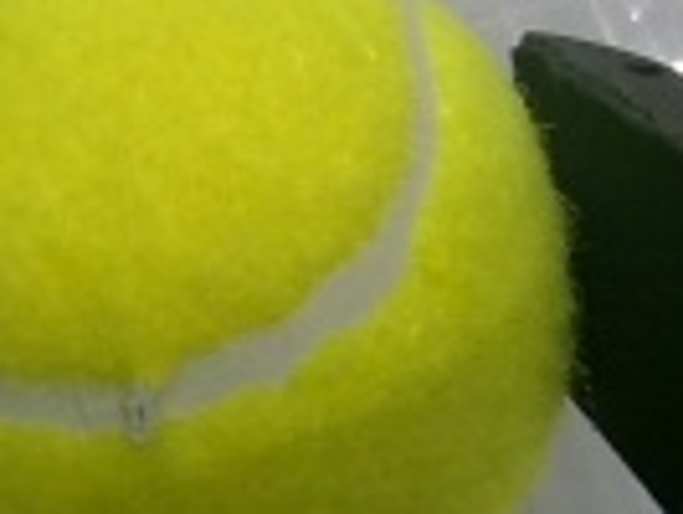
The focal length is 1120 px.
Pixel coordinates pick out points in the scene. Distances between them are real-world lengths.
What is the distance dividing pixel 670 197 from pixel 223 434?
40mm

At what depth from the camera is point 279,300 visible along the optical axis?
0.258 ft

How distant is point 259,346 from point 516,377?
0.022m

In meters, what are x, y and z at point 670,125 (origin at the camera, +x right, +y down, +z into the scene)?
(0.025, -0.010, 0.096)

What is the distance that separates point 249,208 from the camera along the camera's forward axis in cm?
7.8

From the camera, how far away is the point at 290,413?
0.257 ft

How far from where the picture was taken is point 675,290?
0.094 metres

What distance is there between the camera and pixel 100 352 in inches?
2.94

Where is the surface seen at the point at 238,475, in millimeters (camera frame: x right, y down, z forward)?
(-7, 15, 77)

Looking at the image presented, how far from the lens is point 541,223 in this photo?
96 mm

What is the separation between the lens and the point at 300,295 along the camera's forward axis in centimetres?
7.9

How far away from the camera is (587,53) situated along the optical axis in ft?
0.361

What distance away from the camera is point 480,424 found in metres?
0.088

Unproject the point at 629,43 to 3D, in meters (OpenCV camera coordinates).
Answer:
(0.034, -0.026, 0.148)
